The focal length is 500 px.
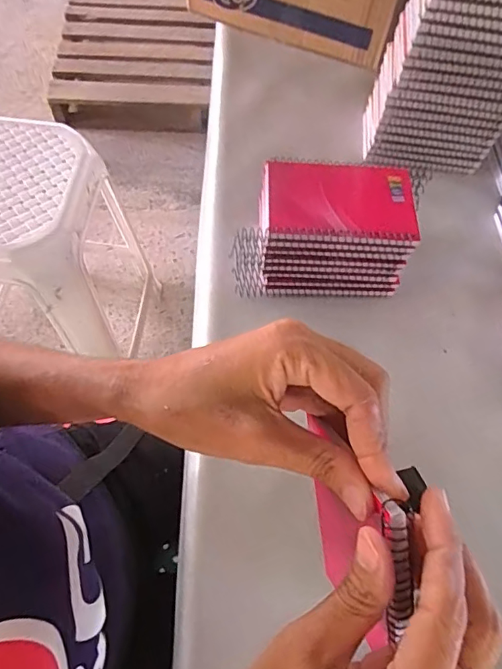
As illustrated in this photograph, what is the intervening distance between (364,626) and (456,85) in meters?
0.486

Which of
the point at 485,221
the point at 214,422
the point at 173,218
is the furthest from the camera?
the point at 173,218

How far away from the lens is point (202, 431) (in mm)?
227

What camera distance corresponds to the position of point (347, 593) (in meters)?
0.198

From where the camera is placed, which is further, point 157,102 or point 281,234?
point 157,102

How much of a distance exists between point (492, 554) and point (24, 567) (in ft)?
1.147

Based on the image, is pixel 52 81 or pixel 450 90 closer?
pixel 450 90

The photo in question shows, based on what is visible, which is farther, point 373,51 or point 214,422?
point 373,51

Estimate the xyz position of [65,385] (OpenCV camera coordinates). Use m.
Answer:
(-0.097, 0.027, 0.261)

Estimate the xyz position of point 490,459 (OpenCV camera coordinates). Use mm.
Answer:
(212, 110, 442)

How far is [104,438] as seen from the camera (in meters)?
0.550

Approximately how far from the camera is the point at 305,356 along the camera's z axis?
0.215 m

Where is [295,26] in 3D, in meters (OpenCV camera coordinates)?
(0.057, -0.390, 0.634)

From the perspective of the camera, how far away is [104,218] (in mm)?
1486

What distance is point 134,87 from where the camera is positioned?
5.253 ft

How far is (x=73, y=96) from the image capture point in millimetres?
1543

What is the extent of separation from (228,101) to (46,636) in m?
0.577

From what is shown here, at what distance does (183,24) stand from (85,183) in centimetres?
110.0

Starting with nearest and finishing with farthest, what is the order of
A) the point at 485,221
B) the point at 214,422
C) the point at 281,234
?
1. the point at 214,422
2. the point at 281,234
3. the point at 485,221

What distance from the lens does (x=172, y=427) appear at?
23.1 centimetres

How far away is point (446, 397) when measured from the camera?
46.4 centimetres

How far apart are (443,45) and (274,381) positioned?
1.308 feet

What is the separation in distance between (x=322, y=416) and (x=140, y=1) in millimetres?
1939
